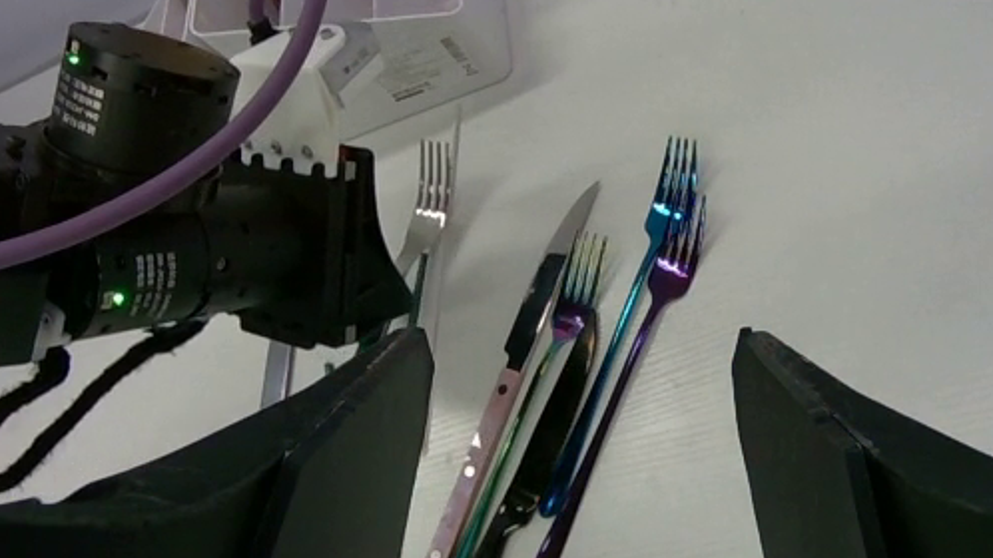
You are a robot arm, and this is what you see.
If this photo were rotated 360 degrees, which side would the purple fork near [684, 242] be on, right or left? right
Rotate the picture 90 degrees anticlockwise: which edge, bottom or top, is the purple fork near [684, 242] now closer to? top
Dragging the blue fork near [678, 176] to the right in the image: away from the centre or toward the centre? away from the centre
